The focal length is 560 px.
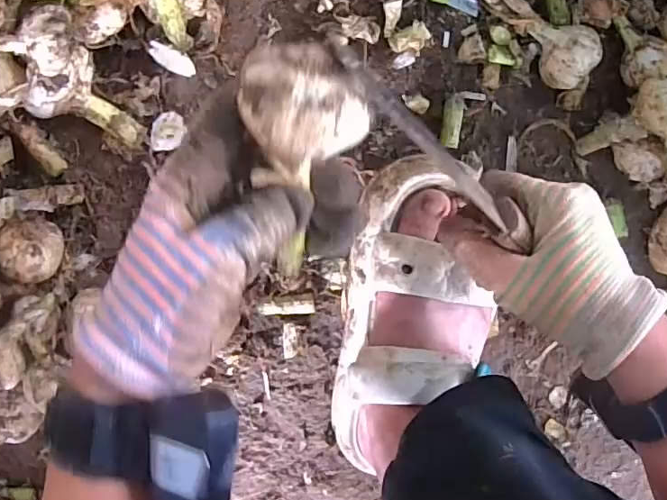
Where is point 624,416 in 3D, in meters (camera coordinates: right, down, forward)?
(0.158, 0.085, 0.260)

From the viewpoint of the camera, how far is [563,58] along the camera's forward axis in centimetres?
33.4

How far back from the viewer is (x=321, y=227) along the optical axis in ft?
0.855

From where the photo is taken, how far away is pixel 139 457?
21.4 centimetres

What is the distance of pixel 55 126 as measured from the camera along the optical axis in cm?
37.6

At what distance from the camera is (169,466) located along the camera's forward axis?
19.9 centimetres

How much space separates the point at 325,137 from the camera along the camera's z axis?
198mm

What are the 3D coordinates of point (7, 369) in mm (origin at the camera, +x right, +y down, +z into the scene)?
(-239, 79, 348)

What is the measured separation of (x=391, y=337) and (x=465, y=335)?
59mm

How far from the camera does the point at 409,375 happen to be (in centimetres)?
33.2

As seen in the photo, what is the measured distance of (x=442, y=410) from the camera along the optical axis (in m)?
0.283

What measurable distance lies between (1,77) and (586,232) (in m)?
0.347

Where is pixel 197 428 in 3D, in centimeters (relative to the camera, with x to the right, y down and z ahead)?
(-5.2, 6.6, 19.7)

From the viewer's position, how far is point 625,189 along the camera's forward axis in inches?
15.68

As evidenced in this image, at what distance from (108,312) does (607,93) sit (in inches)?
14.64
